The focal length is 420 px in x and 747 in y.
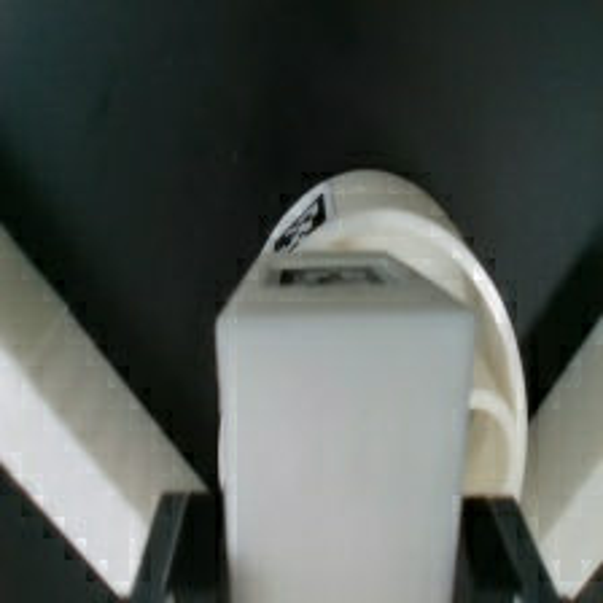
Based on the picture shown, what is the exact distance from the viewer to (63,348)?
15.0cm

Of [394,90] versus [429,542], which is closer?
[429,542]

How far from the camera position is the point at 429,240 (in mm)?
129

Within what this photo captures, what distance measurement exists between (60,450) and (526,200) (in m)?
0.167

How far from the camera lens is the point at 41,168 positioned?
14.9 cm

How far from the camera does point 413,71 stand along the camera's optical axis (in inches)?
5.73

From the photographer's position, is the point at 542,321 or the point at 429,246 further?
the point at 542,321

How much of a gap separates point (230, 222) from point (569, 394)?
5.22 inches

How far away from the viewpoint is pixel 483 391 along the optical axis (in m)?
0.146

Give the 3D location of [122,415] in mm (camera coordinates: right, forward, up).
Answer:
(-68, 157, -25)

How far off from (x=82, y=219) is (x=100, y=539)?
0.063 metres

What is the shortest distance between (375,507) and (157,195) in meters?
0.112

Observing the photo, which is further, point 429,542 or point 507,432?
point 507,432

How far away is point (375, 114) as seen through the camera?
14.8 centimetres

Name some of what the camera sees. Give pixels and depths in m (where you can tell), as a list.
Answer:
- held leg (340, 405)
- seat (445, 243): 0.136 m

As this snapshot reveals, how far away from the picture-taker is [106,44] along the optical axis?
14.2 centimetres

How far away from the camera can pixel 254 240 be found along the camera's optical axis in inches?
6.14

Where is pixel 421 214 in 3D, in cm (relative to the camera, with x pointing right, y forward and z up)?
(3.3, 12.3, 1.3)
